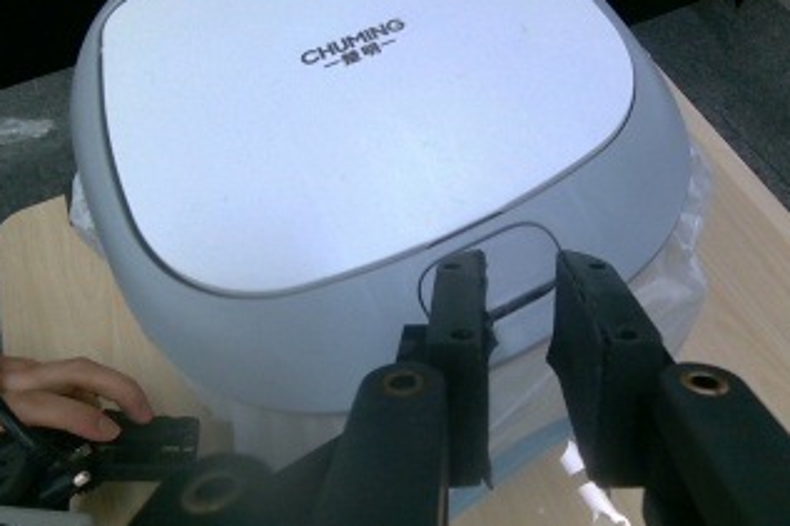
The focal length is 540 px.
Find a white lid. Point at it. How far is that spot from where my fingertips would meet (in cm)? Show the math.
Where the fingertips would meet: at (515, 294), depth ~ 11.2 cm
White lid: at (310, 158), depth ~ 16.4 cm
Ahead = object depth - fingertip depth = 16.4 - 11.2 = 5.2 cm
Right of the fingertips ~ -5.8 cm
Down from the fingertips ~ -3.8 cm
Distance = sqrt(ahead**2 + right**2 + down**2) = sqrt(5.2**2 + (-5.8)**2 + (-3.8)**2) = 8.7 cm
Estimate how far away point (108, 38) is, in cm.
18.9
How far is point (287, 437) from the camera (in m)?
0.14
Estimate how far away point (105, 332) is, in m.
0.41
